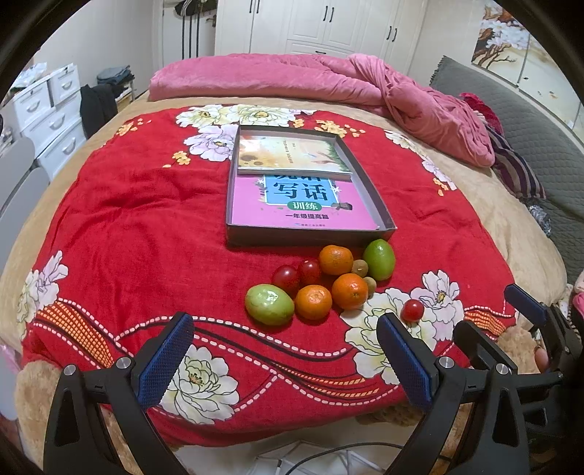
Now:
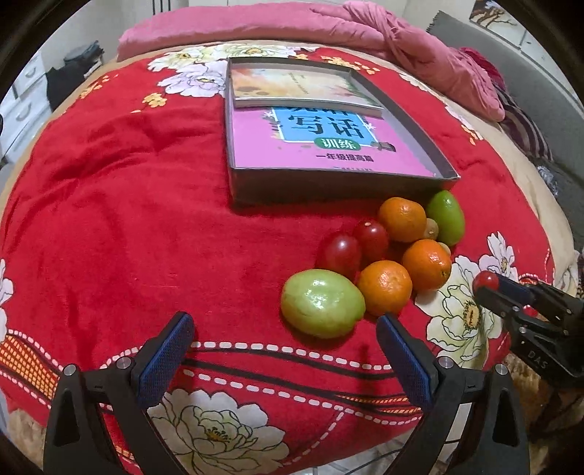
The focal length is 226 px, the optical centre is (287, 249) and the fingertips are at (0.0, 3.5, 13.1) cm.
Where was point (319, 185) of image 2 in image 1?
[282, 236]
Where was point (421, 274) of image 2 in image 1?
[340, 296]
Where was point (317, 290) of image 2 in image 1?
[264, 294]
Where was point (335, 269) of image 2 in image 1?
[280, 286]
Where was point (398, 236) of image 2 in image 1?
[327, 270]
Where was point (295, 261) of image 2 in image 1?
[258, 279]
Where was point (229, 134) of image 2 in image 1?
[229, 199]
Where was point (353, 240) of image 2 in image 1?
[294, 270]
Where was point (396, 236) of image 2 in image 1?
[326, 270]
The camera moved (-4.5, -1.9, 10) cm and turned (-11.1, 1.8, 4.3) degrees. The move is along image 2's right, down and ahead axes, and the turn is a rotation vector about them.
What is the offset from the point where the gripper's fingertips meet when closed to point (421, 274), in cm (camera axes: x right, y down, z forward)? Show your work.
Match in image 1: (340, 296)
Lens distortion: too large to triangulate
Depth by eye ≈ 14.0 cm
Right of the camera ≈ 9.6 cm
Down from the camera ≈ 1.7 cm
Offset = (right, down, depth) - fingertips = (9.6, 1.7, 14.0) - (0.0, 3.5, 13.1) = (9.6, -1.8, 0.9) cm
Between the fingers? no
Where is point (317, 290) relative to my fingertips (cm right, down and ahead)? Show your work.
Match in image 1: (264, 294)
Lens distortion: small
Corrected for the turn = (264, 294) rotated by (11.1, -1.8, -4.3) degrees = (259, 252)
Disparity in x = 259 - 317 = -58 px
Pixels from centre = 259 - 287 = -28 px
Depth = (focal length * move right - pixels from centre * move ahead) / disparity = (226 * (-4.5) - (-28) * 10) / (-58) = (-1017 - (-280)) / (-58) = -737 / (-58) = 12.7 cm
Right of the camera = (x - centre x) * depth / focal length = (317 - 287) * 12.7 / 226 = 1.7 cm
Down from the camera = (y - centre y) * depth / focal length = (290 - 249) * 12.7 / 226 = 2.3 cm
Offset = (right, down, depth) - fingertips = (1.7, 2.3, 12.7) - (0.0, 3.5, 13.1) = (1.7, -1.2, -0.4) cm
Between the fingers? maybe
